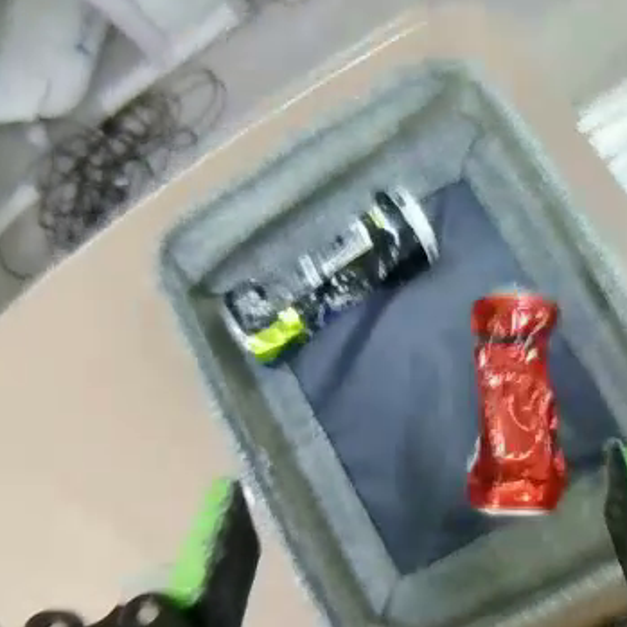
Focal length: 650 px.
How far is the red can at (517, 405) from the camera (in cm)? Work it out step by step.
Physical span ≈ 12.1 cm
Endpoints: (517, 291), (517, 514)
Span in pixels = 514 − 291 = 223 px
Distance from the camera = focal length × physical span / span in pixels = 650 × 12.1 / 223 = 35.3 cm
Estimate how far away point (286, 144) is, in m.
0.36
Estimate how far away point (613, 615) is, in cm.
35.9
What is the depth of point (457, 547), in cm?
37.8
